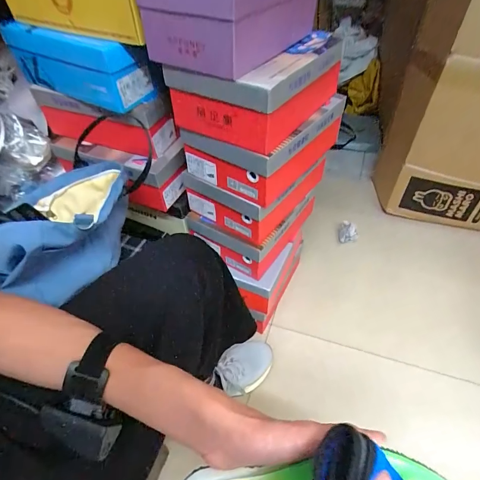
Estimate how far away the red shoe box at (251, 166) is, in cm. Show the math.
Opposite edges: (187, 171), (337, 136)
True size ≈ 32.7 cm
Size in the image = sqrt((337 - 187)^2 + (171 - 136)^2) = 154 px
Focal length ≈ 330 px
Depth = focal length * true size / size in the image = 330 * 32.7 / 154 = 70.1 cm
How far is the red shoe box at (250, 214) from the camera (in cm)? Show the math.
Opposite edges: (183, 182), (324, 167)
True size ≈ 33.5 cm
Size in the image = sqrt((324 - 183)^2 + (182 - 167)^2) = 142 px
Depth = focal length * true size / size in the image = 330 * 33.5 / 142 = 77.9 cm
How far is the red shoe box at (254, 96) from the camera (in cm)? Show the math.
Opposite edges: (174, 120), (337, 82)
True size ≈ 31.7 cm
Size in the image = sqrt((337 - 174)^2 + (120 - 82)^2) = 167 px
Depth = focal length * true size / size in the image = 330 * 31.7 / 167 = 62.6 cm
